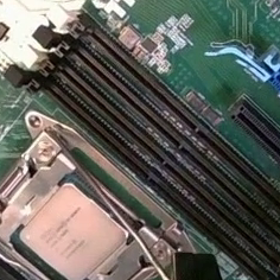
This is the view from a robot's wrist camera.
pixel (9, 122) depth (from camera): 8.4 inches.
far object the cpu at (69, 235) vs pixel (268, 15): The cpu at (69, 235).
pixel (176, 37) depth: 7.3 inches.
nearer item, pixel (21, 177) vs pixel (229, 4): Pixel (229, 4).
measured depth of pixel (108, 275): 8.7 inches.
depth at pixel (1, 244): 9.3 inches.
